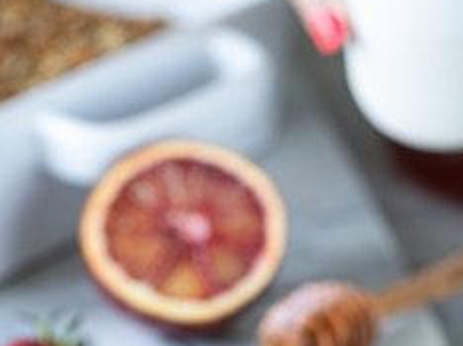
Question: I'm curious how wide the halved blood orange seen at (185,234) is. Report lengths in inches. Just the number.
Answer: 2.7

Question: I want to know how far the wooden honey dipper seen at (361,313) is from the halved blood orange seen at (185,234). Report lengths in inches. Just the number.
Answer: 2.8

